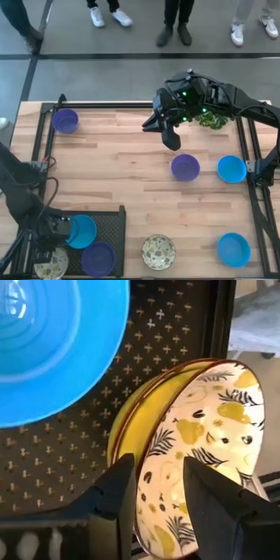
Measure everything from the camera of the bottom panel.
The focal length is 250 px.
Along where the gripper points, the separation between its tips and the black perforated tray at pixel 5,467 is 4.7 cm.
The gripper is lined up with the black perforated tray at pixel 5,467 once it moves 9.8 cm left and 2.8 cm down.
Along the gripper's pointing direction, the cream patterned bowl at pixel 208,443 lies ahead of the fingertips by 7.4 cm.
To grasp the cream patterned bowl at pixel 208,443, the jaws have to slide right.
